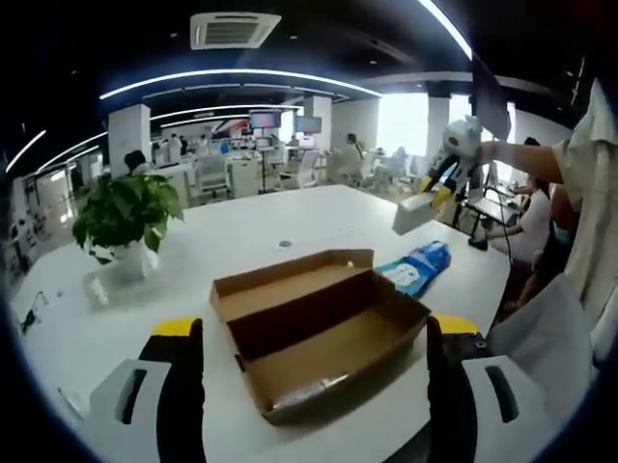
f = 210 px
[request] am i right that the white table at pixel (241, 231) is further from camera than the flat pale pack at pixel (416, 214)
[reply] Yes.
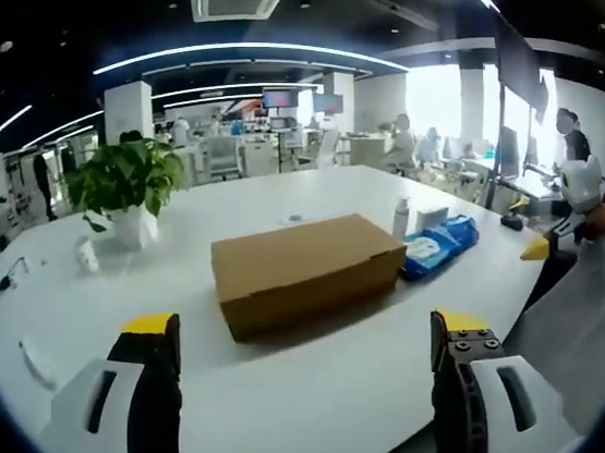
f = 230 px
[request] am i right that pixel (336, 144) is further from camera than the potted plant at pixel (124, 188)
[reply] Yes.
